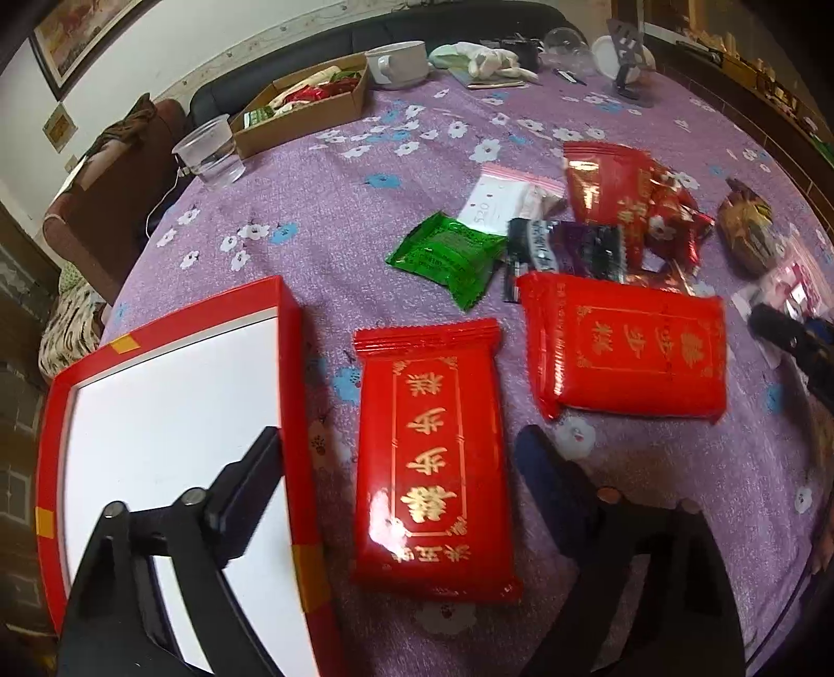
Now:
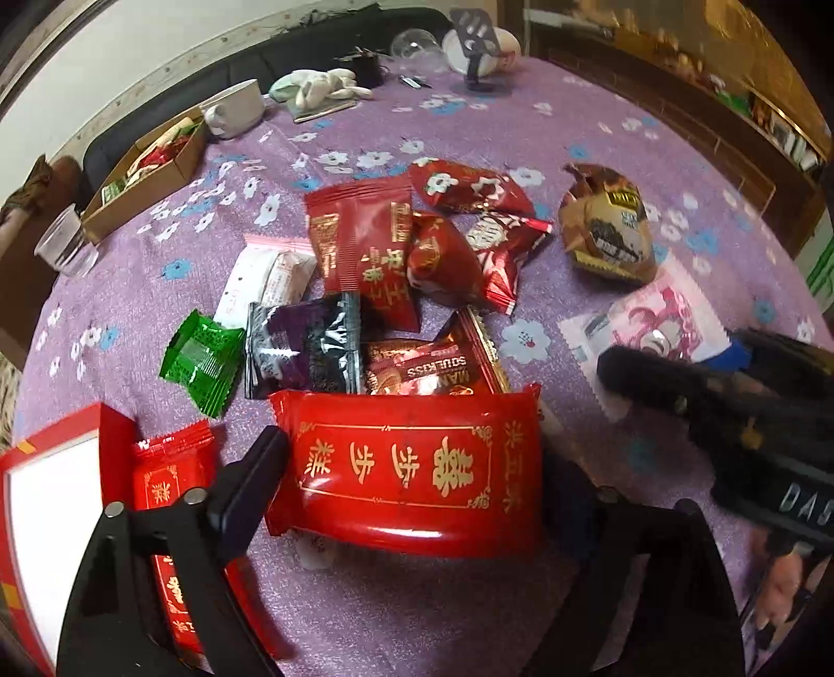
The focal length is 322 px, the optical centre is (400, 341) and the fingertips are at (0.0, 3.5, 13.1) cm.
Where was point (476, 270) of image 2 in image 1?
[686, 234]
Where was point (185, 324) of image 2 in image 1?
[428, 221]
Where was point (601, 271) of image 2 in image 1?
[753, 258]
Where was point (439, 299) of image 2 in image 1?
[658, 250]
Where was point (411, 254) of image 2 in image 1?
[655, 208]
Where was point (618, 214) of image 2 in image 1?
[763, 221]
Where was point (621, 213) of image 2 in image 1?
[764, 221]
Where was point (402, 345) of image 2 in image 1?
[642, 274]
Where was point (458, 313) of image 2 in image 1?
[669, 263]
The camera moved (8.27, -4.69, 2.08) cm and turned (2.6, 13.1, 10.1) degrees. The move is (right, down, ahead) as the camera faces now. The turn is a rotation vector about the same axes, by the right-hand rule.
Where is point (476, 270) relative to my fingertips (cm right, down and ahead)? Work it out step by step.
In image 1: (686, 234)
Lens distortion: too large to triangulate
Estimated depth ≈ 12.9 cm
Right of the camera = (x - centre x) · depth / focal length = (476 - 400) · 12.9 / 322 = 3.0 cm
Down from the camera = (y - centre y) · depth / focal length = (270 - 341) · 12.9 / 322 = -2.8 cm
Offset = (right, down, depth) - fingertips = (3.0, -2.8, 12.9) - (0.0, 3.5, 13.1) = (3.0, -6.3, -0.2) cm
Between the fingers? no
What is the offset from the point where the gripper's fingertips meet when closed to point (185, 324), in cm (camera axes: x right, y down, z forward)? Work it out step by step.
In image 1: (428, 221)
Lens distortion: too large to triangulate
Estimated depth ≈ 14.6 cm
Right of the camera ≈ -11.6 cm
Down from the camera ≈ -0.9 cm
Offset = (right, down, depth) - fingertips = (-11.6, -0.9, 14.6) - (0.0, 3.5, 13.1) = (-11.6, -4.4, 1.5) cm
Between the fingers? no
